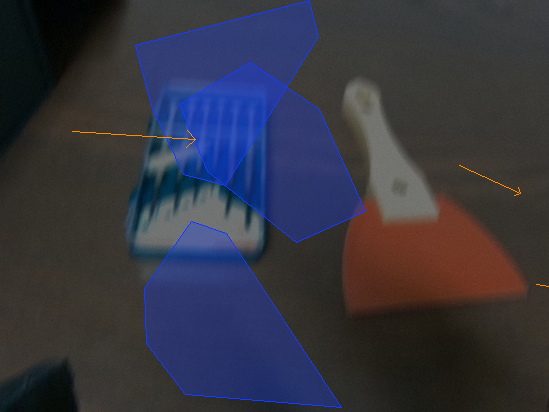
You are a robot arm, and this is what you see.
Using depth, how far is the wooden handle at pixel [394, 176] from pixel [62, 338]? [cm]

Looks like 20 centimetres.

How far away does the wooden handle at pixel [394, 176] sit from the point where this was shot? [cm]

29 centimetres.

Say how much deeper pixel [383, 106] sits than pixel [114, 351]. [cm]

Looks like 14 centimetres.

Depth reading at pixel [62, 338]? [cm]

Roughly 23 centimetres from the viewpoint.

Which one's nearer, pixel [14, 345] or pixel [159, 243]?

Closer: pixel [14, 345]

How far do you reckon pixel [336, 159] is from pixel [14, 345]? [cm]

Roughly 20 centimetres in a straight line.

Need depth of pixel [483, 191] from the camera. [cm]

Looks like 31 centimetres.

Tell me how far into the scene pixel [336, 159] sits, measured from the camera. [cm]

Around 32 centimetres.

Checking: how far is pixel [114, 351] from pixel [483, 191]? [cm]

It comes to 24 centimetres.

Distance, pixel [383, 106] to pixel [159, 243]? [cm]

My estimate is 20 centimetres.

